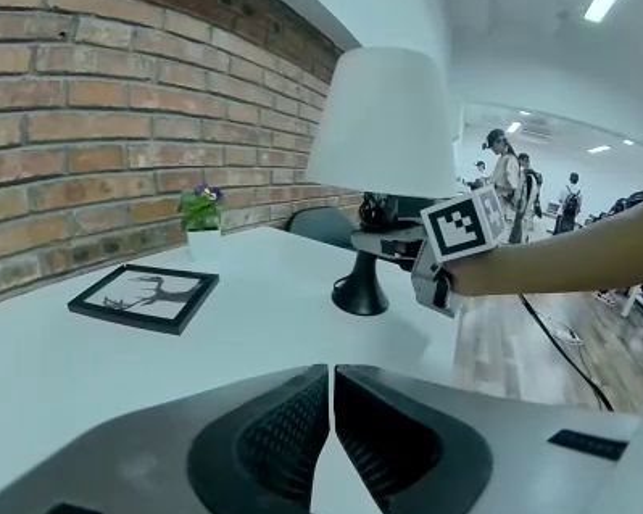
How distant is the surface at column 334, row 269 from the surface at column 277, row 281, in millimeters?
Roughly 129 mm.

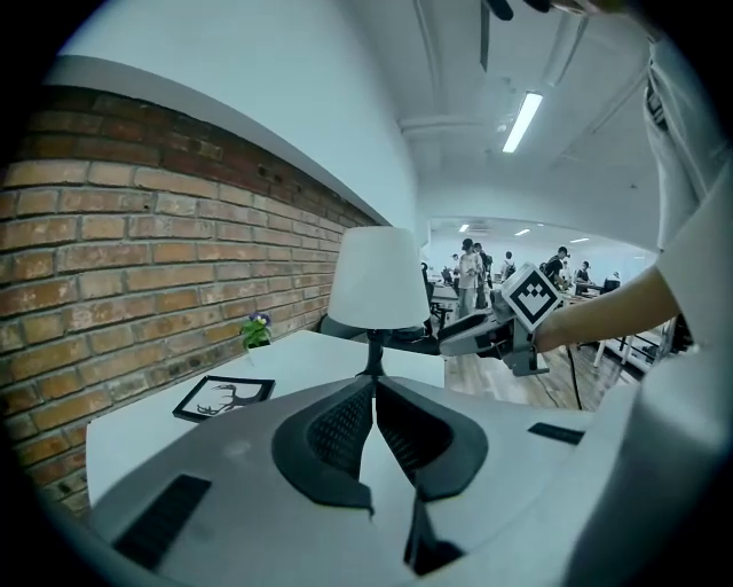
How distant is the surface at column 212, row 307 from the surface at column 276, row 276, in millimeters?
Roughly 254 mm.

